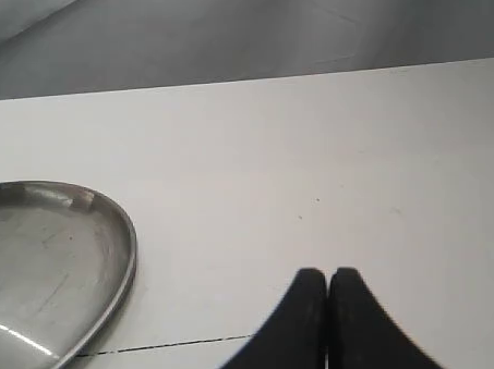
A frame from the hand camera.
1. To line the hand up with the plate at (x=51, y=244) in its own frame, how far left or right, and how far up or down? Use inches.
8.1 to the left, then 4.6 down
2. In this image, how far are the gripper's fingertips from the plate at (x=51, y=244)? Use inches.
14.5
